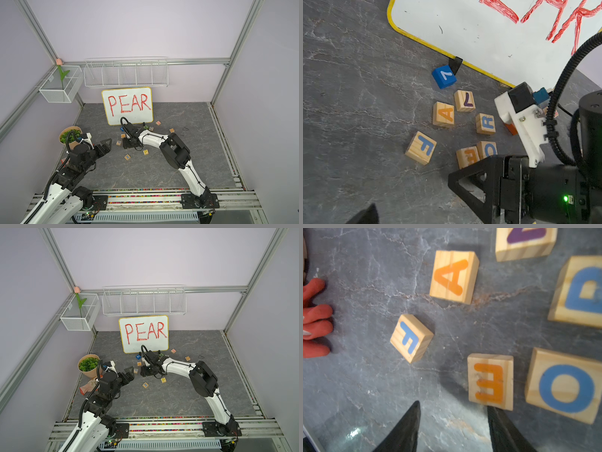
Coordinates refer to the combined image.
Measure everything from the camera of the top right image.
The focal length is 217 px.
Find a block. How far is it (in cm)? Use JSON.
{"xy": [443, 114], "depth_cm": 32.5}
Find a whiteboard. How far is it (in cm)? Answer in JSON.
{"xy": [516, 9], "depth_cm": 36.0}
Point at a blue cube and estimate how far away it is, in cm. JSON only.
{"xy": [444, 76], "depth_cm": 35.5}
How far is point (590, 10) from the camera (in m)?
0.392
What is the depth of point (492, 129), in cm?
37.4
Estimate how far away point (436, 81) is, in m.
0.358
